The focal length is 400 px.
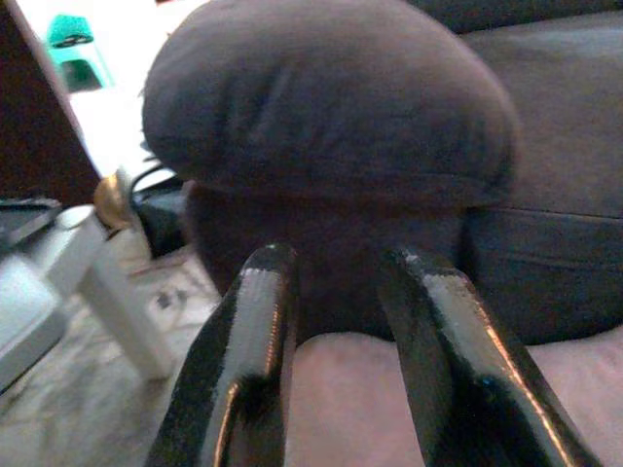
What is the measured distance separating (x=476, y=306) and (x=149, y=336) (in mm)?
686

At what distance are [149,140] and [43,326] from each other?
220mm

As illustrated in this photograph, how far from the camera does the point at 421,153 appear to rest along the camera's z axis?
0.23 meters

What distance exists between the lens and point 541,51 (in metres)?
0.47

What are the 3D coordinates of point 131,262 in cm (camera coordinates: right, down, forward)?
(-44.0, 7.0, 94.5)

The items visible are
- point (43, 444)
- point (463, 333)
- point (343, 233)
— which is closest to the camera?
point (463, 333)

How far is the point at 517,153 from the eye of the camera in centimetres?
25.7

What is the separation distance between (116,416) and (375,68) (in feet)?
2.32

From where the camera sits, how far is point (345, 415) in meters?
0.32

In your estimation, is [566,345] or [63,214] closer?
[566,345]

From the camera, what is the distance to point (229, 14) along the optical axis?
24.1 cm

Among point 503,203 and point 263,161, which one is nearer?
point 263,161

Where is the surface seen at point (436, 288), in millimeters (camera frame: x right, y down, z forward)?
(22, 10, 71)

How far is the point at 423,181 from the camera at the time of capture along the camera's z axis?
0.789 ft

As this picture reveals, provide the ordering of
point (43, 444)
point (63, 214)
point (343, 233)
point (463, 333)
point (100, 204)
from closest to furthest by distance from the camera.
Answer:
point (463, 333)
point (343, 233)
point (63, 214)
point (43, 444)
point (100, 204)

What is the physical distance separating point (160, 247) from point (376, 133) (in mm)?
806

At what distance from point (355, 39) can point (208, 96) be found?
0.09 m

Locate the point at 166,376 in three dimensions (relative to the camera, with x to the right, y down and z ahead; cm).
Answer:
(-26.5, 25.6, 70.3)

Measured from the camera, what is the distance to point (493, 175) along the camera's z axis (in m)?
0.25

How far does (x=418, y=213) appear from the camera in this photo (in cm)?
28.1

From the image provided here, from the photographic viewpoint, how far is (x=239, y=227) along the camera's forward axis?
11.21 inches

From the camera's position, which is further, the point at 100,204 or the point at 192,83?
the point at 100,204
